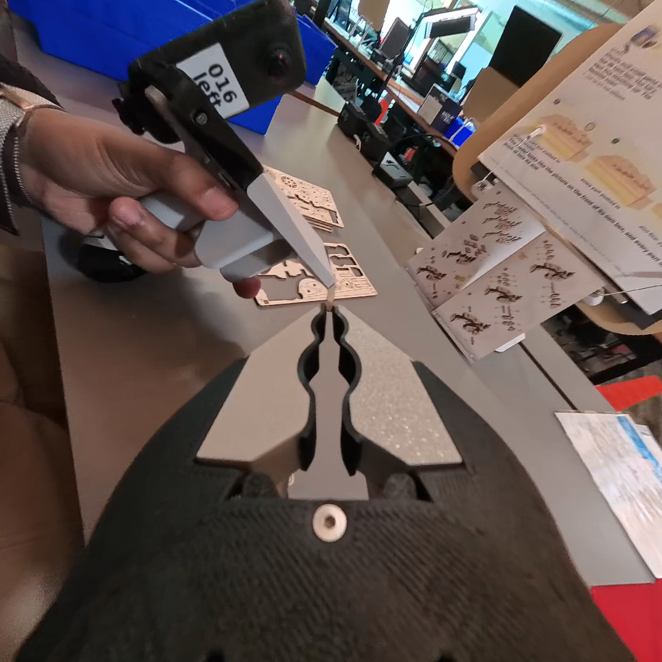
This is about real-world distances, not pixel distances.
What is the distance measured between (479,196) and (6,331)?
1.727ft

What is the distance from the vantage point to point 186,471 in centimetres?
6.2

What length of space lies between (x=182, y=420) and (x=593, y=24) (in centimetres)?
747.4

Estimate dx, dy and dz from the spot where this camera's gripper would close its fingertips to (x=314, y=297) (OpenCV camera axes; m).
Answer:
(-0.017, -0.022, 0.141)

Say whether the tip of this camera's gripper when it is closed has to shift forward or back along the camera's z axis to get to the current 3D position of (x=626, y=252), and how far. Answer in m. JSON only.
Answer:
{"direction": "forward", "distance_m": 0.165}

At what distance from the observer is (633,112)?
0.320 metres

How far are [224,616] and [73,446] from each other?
15.5 cm

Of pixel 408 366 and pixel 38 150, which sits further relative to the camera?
pixel 38 150

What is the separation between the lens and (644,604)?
20.8cm

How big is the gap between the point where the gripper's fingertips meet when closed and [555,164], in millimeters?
392

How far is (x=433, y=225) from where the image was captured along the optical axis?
63.8 cm

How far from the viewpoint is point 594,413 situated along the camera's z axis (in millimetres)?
480

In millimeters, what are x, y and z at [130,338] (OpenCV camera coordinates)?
(-133, 5, 184)

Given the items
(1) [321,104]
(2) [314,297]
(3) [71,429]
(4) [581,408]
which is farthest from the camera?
(1) [321,104]

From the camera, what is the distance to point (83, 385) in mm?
157

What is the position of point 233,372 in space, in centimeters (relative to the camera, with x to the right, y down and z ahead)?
(-3.1, 1.3, 8.9)

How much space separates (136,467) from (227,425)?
0.020 metres

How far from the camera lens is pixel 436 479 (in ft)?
0.199

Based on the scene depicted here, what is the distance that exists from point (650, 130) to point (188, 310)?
0.524 m

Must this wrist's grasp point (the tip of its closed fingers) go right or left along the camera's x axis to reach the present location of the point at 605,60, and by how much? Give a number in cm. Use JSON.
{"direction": "right", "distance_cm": 32.9}

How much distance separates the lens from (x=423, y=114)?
1787 mm

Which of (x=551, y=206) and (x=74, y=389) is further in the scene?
(x=551, y=206)

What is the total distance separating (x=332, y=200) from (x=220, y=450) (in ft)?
1.402

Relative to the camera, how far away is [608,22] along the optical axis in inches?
161.53

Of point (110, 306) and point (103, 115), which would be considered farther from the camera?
point (103, 115)

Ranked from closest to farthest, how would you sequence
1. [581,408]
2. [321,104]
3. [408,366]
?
[408,366]
[581,408]
[321,104]

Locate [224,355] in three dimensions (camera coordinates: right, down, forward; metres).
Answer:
(-0.080, 0.019, 0.209)
